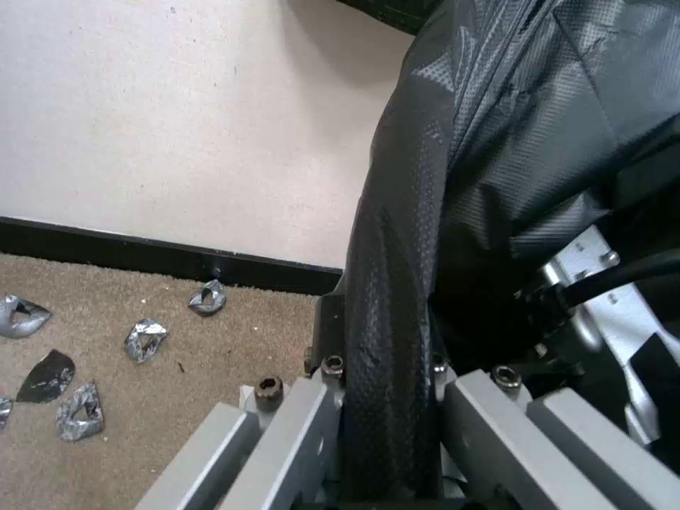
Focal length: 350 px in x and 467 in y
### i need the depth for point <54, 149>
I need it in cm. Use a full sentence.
Judging by eye, point <54, 149> is 47.4 cm from the camera.

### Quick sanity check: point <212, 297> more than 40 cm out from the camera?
yes

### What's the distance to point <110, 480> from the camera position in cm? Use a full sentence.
Measured from the camera, point <110, 480> is 40.5 cm away.

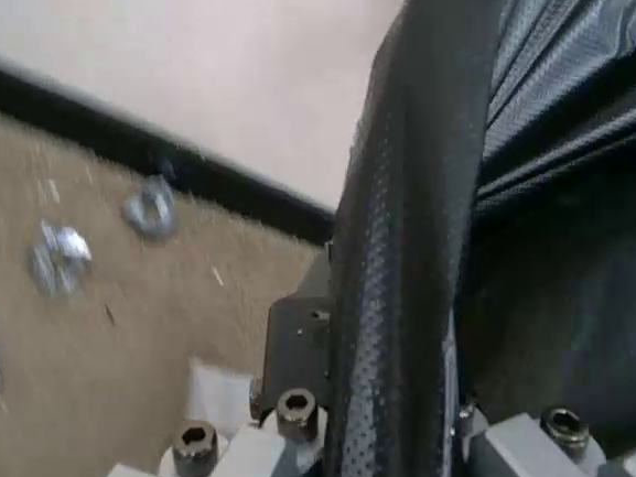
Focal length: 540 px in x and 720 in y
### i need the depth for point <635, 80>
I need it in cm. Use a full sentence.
Judging by eye, point <635, 80> is 17.0 cm from the camera.

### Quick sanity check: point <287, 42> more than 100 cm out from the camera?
no

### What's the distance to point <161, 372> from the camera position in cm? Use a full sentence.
Measured from the camera, point <161, 372> is 52.8 cm away.

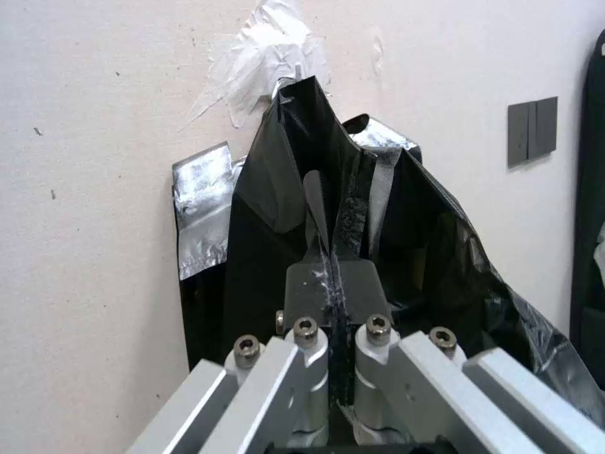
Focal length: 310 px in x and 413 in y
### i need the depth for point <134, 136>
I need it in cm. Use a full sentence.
Judging by eye, point <134, 136> is 29.7 cm from the camera.

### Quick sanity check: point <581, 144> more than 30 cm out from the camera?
yes

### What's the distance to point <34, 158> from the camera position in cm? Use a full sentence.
Measured from the camera, point <34, 158> is 26.2 cm away.

